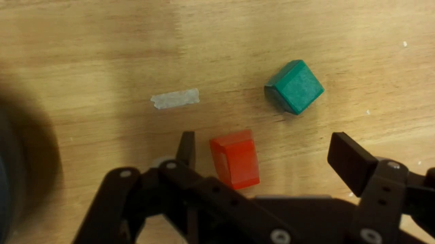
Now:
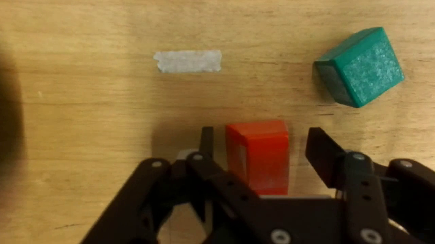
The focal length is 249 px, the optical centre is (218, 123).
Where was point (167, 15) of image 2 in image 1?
[156, 69]
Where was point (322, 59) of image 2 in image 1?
[268, 84]
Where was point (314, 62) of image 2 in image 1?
[264, 86]
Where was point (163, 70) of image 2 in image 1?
[158, 108]
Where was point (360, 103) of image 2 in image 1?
[298, 112]
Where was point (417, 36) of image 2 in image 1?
[332, 57]
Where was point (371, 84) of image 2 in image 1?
[302, 98]
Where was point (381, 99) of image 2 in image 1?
[316, 104]
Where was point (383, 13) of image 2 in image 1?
[306, 46]
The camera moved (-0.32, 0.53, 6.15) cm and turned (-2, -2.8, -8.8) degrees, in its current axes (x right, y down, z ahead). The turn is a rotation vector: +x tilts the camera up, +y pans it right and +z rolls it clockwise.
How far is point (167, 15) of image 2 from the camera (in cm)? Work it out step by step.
In image 1: (156, 69)
Lens distortion: small
Without the rotation = (156, 69) rotated by (2, 2.8, 8.8) degrees = (178, 53)
Disparity in y = 53 - 15 = 38 px
Pixels from centre = 53 - 123 = -70 px
Depth = (focal length * move down - pixels from centre * move ahead) / disparity = (249 * 0.53 - (-70) * 6.15) / 38 = (131.97 - (-430.5)) / 38 = 562.47 / 38 = 14.8 cm
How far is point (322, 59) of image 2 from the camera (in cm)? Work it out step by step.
In image 1: (268, 84)
Lens distortion: small
Without the rotation = (268, 84) rotated by (2, 2.8, 8.8) degrees = (287, 84)
Disparity in x = 287 - 322 = -35 px
Pixels from centre = 287 - 218 = 69 px
Depth = (focal length * move right - pixels from centre * move ahead) / disparity = (249 * (-0.32) - 69 * 6.15) / (-35) = (-79.68 - 424.35) / (-35) = -504.03 / (-35) = 14.4 cm
